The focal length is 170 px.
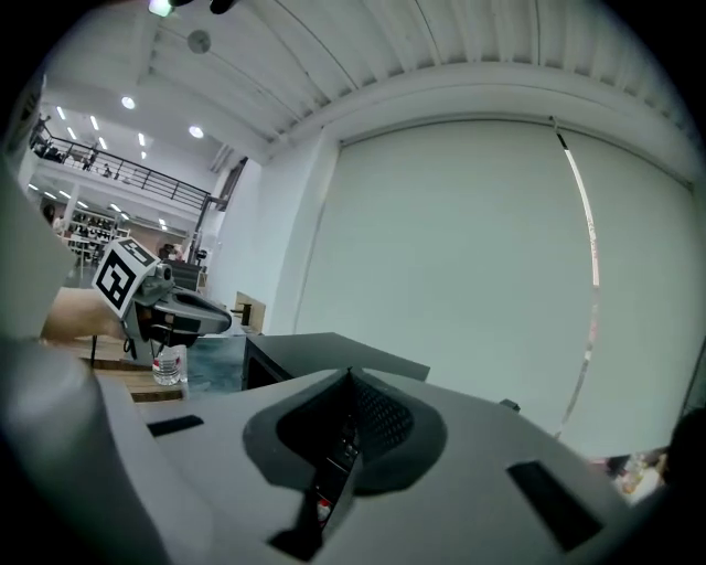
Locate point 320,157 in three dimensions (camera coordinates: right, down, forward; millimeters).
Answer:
(-269, -1038, 1147)

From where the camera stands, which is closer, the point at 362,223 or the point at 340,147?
the point at 362,223

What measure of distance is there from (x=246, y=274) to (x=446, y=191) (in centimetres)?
163.6

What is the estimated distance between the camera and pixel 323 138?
1.14m

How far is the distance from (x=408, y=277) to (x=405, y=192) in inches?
20.39

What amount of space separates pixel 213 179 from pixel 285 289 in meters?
6.50

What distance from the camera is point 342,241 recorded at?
1.08 m

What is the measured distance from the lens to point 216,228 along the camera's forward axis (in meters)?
2.94

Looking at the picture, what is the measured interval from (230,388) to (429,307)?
124.4 cm

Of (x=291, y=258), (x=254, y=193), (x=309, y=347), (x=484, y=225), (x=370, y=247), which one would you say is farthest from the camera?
(x=254, y=193)

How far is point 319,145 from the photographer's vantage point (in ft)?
3.67

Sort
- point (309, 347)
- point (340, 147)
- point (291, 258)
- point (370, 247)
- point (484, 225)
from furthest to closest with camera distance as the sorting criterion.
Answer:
point (340, 147) → point (291, 258) → point (370, 247) → point (484, 225) → point (309, 347)

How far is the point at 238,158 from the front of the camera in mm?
3803

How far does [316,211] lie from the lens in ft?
3.97

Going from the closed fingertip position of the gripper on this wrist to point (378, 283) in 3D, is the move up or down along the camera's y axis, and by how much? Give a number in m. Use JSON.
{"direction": "up", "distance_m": 0.063}

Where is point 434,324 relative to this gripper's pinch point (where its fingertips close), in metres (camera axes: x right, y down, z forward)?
(0.381, 0.133, 0.614)

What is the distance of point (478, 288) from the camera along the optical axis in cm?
63.8

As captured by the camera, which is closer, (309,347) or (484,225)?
(309,347)

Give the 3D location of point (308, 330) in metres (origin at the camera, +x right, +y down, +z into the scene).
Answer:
(-0.320, 0.323, 1.135)

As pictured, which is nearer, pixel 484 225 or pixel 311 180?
pixel 484 225

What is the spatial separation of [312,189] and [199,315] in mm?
1259

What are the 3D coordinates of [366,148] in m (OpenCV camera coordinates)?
(0.106, -1.097, 1.116)

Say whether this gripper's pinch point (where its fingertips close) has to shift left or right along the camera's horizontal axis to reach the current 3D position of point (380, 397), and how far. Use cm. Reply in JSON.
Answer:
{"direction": "right", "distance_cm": 2.1}

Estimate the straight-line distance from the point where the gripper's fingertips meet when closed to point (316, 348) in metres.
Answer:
0.35

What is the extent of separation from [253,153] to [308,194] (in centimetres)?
132.0

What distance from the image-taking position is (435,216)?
0.79 m

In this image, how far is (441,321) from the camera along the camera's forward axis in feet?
2.31
